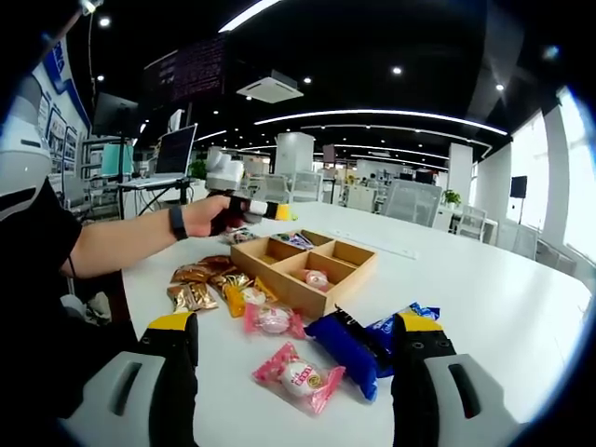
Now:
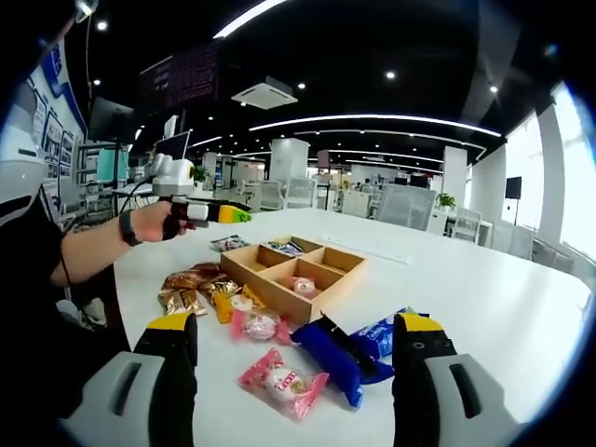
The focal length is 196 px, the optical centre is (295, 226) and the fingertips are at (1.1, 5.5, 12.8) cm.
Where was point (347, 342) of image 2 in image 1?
[364, 335]
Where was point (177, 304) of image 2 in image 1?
[187, 298]
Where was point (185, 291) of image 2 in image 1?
[195, 285]
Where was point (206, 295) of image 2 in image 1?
[217, 288]
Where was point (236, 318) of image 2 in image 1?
[248, 311]
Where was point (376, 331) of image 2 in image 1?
[390, 325]
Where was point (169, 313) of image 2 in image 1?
[178, 307]
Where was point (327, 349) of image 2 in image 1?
[342, 343]
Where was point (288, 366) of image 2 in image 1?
[304, 360]
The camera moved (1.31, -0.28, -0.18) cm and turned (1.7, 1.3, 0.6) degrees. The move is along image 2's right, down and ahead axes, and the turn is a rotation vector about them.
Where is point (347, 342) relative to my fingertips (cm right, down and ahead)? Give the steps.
Same point in image 1: (364, 335)
Lens distortion: too large to triangulate
Depth ≈ 15.8 cm
Right of the camera ≈ 5.0 cm
Down from the camera ≈ 10.9 cm
Offset = (right, down, depth) − fingertips = (5.0, 10.9, 15.8) − (1.1, 5.5, 12.8) = (3.9, 5.4, 3.0) cm
Would closing now pinch that exact spot? no
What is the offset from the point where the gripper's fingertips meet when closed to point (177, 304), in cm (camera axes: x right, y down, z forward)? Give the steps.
Same point in image 1: (187, 298)
Lens distortion: too large to triangulate
Depth ≈ 22.2 cm
Right of the camera ≈ -16.5 cm
Down from the camera ≈ 10.9 cm
Offset = (right, down, depth) − fingertips = (-16.5, 10.9, 22.2) − (1.1, 5.5, 12.8) = (-17.6, 5.4, 9.4) cm
Would closing now pinch that exact spot? no
